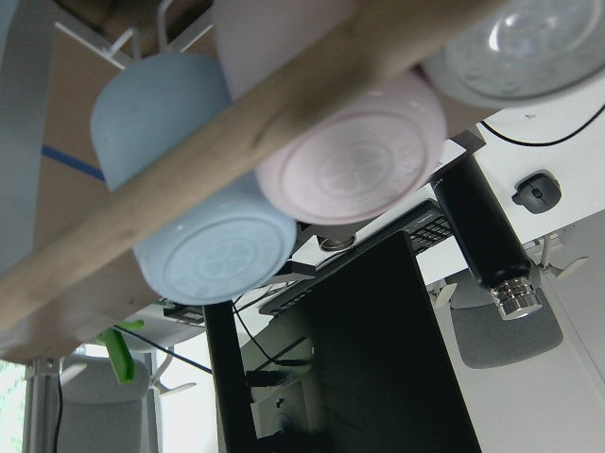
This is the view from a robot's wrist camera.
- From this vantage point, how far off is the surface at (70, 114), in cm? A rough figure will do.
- About 28 centimetres
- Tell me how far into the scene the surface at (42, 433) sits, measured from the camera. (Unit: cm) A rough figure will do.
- About 56 centimetres
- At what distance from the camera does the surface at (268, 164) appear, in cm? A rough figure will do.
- About 12 centimetres
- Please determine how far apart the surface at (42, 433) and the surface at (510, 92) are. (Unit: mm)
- About 673 millimetres
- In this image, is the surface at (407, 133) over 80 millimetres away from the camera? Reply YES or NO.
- YES
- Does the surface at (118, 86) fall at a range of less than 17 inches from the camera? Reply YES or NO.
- YES
